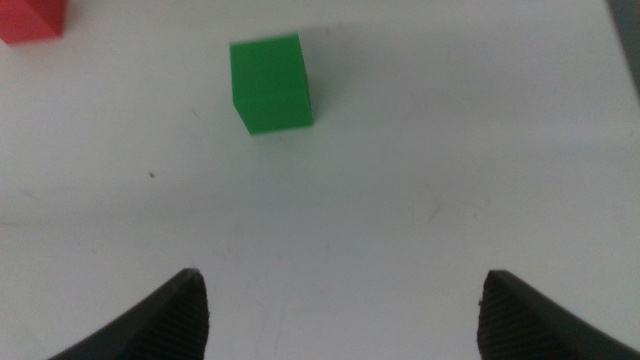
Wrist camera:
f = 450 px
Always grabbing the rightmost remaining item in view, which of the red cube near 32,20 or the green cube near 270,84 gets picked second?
the red cube
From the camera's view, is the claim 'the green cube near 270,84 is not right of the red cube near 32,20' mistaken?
yes
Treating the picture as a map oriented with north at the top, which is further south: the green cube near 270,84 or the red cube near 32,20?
the green cube
